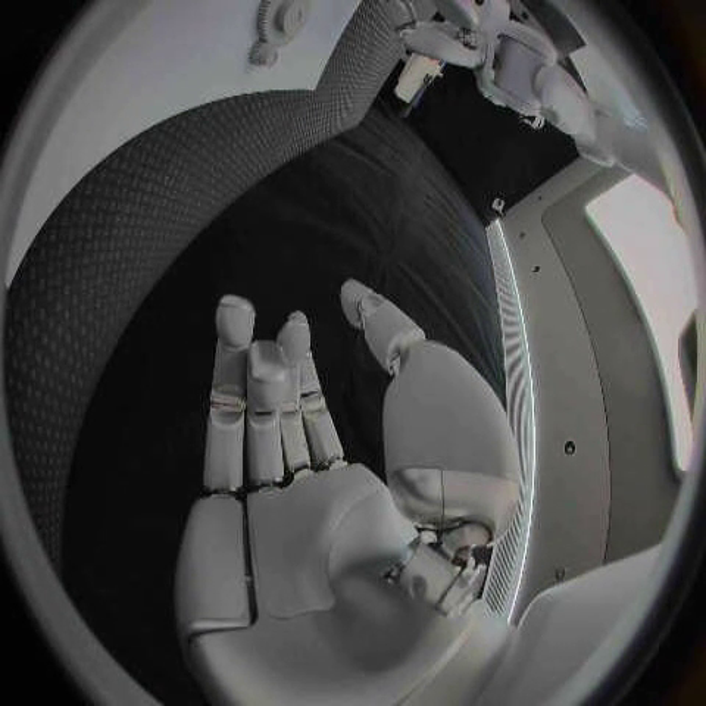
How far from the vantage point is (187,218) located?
0.160 metres

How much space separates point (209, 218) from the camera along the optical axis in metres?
0.199
